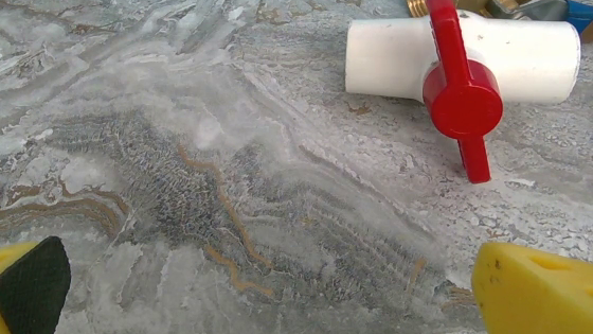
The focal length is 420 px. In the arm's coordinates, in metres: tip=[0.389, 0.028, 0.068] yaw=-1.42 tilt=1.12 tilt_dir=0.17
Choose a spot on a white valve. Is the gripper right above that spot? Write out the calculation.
White valve: pixel (461, 60)
Where the gripper would land: (272, 318)
Error right in the picture ≈ 0.060 m
Error up in the picture ≈ 0.060 m
Picture right, in the arm's axes = (cos(yaw), sin(yaw)) = (cos(-1.42), sin(-1.42)) = (0.150, -0.989)
Picture up, in the arm's axes = (-sin(yaw), cos(yaw)) = (0.989, 0.150)
Move = error right × picture right + error up × picture up = 0.060 × (0.150, -0.989) + 0.060 × (0.989, 0.150) = (0.068, -0.050) m
Goal = tip + move = (0.389, 0.028) + (0.068, -0.050) = (0.457, -0.022) m
Distance to move = √(0.068² + (-0.050)²) = 0.084 m
Lined up (within 0.02 m)? 0.084 ≥ 0.02, so no
